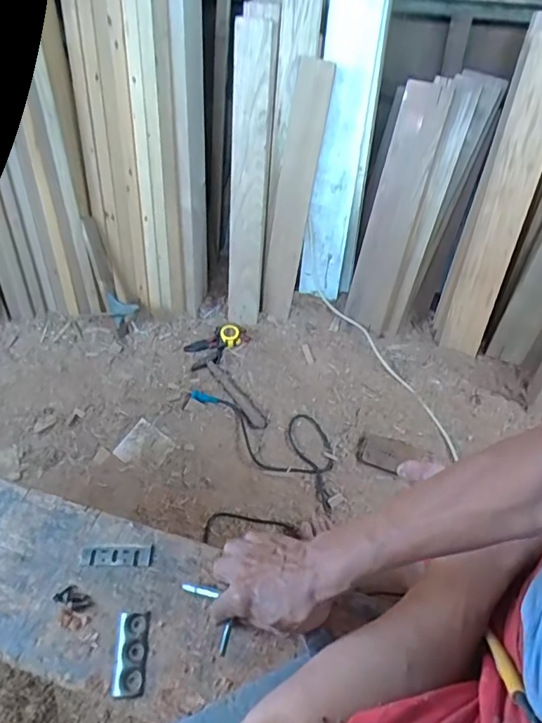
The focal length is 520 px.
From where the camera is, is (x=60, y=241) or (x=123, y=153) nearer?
(x=123, y=153)

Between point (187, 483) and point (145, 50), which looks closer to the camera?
point (145, 50)

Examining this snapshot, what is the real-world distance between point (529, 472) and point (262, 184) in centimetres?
111.0

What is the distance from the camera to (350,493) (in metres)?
1.263

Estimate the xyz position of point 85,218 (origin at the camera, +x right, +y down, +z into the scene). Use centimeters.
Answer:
(-50.7, -39.0, 142.6)

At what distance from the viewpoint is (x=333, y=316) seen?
1.559 m

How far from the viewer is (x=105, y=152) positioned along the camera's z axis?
51.72 inches

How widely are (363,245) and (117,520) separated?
1107mm

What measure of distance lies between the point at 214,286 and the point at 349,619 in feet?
4.183

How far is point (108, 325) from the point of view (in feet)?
5.179

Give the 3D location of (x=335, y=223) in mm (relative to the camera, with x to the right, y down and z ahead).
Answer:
(183, -388, 1469)

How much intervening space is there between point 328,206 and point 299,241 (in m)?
0.123

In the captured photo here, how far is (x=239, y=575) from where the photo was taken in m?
0.500

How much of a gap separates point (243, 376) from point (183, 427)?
21.5cm

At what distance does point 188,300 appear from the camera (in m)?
1.553

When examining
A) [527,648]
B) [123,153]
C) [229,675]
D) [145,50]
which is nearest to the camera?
[527,648]

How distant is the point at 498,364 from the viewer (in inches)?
57.27

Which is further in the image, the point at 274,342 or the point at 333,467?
the point at 274,342

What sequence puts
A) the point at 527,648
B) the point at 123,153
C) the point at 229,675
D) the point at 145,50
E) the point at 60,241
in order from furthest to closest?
the point at 60,241 → the point at 123,153 → the point at 145,50 → the point at 229,675 → the point at 527,648

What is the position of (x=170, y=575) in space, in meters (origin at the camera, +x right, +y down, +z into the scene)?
(-0.114, 0.243, 0.594)

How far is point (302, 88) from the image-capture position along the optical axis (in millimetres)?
1182

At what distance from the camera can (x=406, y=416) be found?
1.359m

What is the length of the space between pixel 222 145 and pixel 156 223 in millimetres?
291
